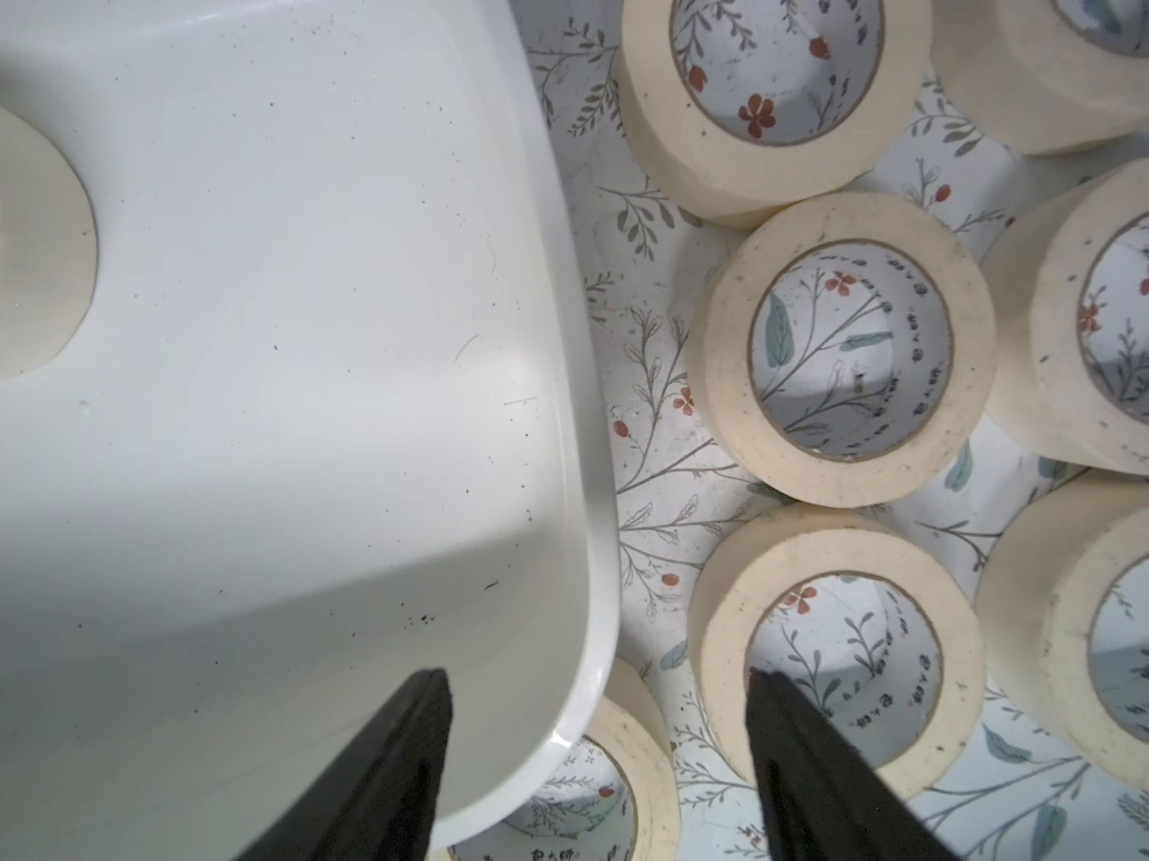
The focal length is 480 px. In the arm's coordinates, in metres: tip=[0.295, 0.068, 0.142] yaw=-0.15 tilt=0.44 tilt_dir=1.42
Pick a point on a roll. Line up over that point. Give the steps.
Roll: at (765, 94)
Spot straight below the gripper: (608, 608)
Gap right in the picture ≈ 0.071 m
Gap up in the picture ≈ 0.188 m
Picture right, in the arm's axes = (cos(yaw), sin(yaw)) = (cos(-0.15), sin(-0.15)) = (0.989, -0.149)
Picture up, in the arm's axes = (-sin(yaw), cos(yaw)) = (0.149, 0.989)
Move = gap right * picture right + gap up * picture up = 0.071 * (0.989, -0.149) + 0.188 * (0.149, 0.989) = (0.098, 0.175) m
Target = tip + move = (0.295, 0.068) + (0.098, 0.175) = (0.393, 0.243) m
Length of the move = sqrt(0.098^2 + 0.175^2) = 0.201 m
Lined up before the move (within 0.02 m)? 0.201 >= 0.02, so no
